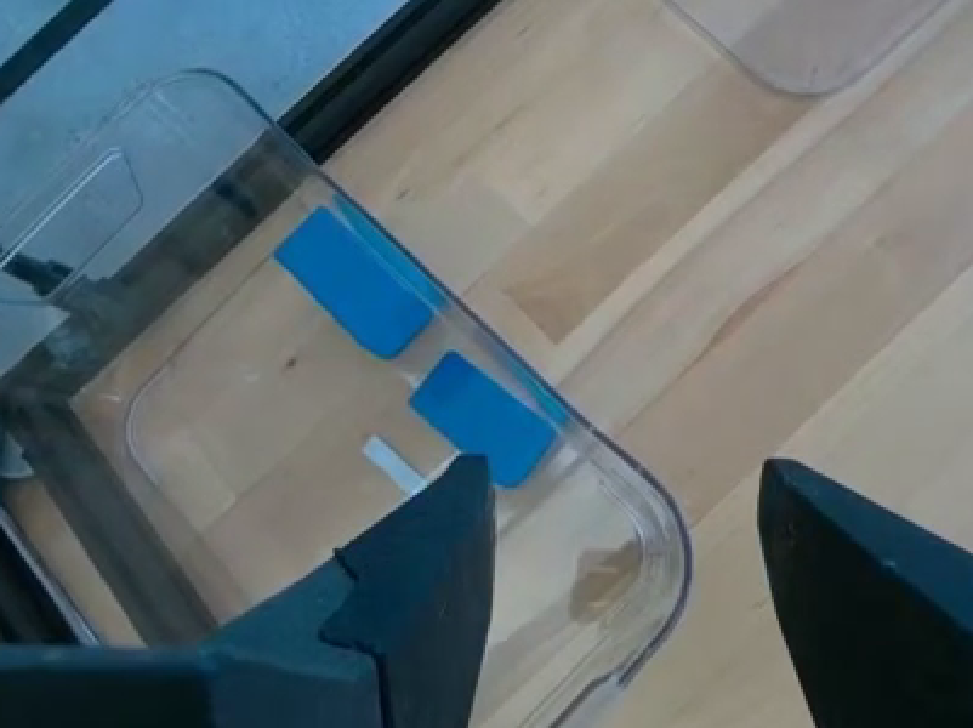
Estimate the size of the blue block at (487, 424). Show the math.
Real size ≈ 6.2 cm
Edge pixels: (427, 376), (537, 464)
Apparent size = √((537 - 427)² + (464 - 376)²) = 141 px
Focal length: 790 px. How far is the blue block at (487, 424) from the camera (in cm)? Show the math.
Depth = focal length · real size / apparent size = 790 · 6.2 / 141 = 34.7 cm
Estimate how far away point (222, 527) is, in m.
0.35
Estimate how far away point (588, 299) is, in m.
0.35
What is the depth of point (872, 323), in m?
0.33
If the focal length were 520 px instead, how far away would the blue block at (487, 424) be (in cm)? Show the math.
Depth = focal length · real size / apparent size = 520 · 6.2 / 141 = 22.9 cm
